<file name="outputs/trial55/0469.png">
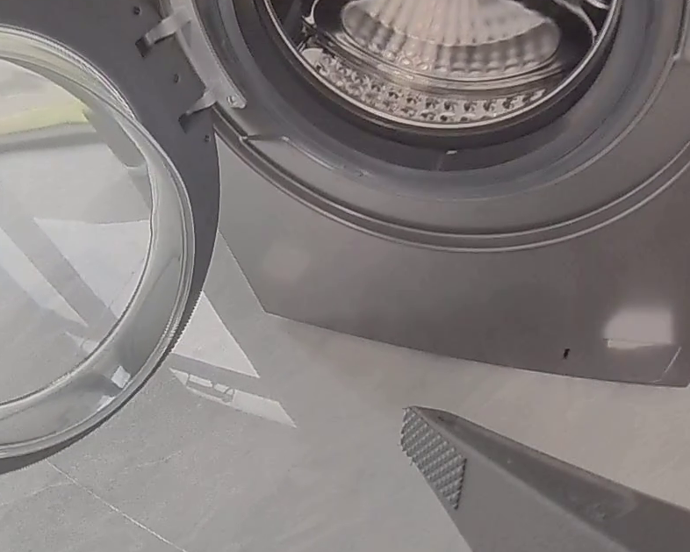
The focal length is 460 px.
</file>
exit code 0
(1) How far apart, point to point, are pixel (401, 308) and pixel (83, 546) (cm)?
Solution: It's about 54.5 cm.
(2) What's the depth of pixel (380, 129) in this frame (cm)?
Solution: 43.9 cm from the camera.
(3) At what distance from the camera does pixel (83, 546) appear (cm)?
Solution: It's about 54.4 cm away.
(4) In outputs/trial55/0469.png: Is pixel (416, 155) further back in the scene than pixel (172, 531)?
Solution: no
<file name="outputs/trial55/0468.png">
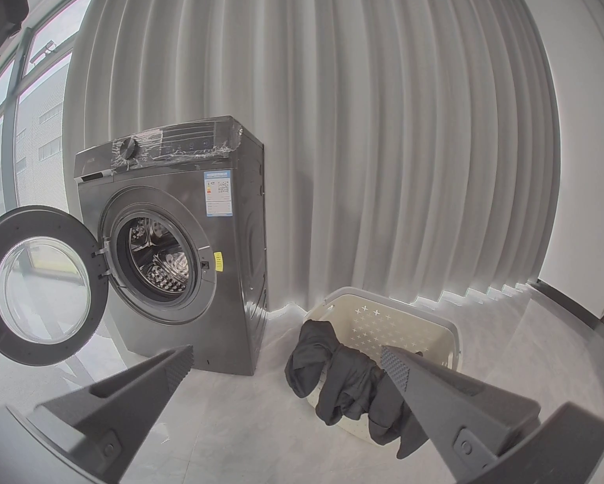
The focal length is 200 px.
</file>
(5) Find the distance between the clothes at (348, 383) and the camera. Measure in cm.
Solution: The clothes at (348, 383) sits about 36.9 cm away.
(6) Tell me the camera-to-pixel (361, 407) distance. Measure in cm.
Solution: 33.0 cm or so.
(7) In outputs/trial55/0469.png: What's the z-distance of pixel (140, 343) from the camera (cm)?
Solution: Its depth is about 39.1 cm.
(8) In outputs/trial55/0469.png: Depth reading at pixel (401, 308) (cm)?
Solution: That's 57.3 cm.
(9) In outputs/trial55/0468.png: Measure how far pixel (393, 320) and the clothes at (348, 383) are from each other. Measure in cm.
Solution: Around 28.2 cm.
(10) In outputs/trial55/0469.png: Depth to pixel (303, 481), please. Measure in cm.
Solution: Roughly 58.0 cm.
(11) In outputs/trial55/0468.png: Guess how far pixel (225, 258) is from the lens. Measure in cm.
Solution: It's roughly 50.6 cm from the lens.
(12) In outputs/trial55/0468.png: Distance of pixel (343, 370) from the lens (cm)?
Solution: Around 38.3 cm.
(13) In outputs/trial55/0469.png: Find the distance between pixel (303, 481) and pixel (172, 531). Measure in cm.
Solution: ~18.7 cm
